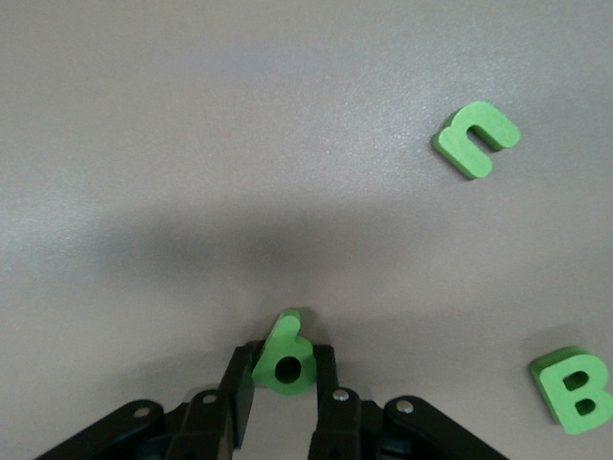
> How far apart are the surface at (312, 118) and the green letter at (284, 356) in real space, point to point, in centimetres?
I get 9.4 centimetres.
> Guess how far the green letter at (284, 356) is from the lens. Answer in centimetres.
The depth is 14.4 centimetres.
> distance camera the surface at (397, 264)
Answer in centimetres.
15.0 centimetres.
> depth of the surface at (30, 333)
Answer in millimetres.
Roughly 161 millimetres from the viewpoint.
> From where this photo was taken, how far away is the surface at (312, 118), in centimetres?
14.5 centimetres from the camera.
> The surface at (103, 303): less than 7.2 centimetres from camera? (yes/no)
No
